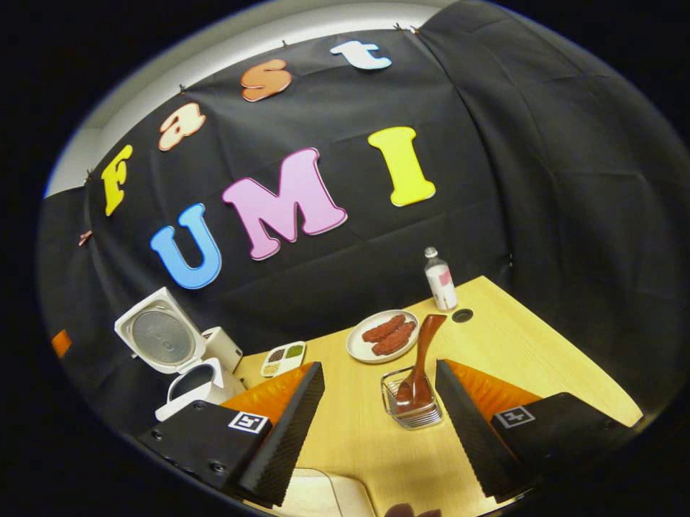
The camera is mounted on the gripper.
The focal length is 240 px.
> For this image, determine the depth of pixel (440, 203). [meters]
0.71 m
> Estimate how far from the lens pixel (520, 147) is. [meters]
0.53 m
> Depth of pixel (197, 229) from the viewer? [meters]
0.70 m
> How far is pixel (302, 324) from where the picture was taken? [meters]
0.80 m
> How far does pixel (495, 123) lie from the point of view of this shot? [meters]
0.56 m
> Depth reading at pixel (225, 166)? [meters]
0.65 m
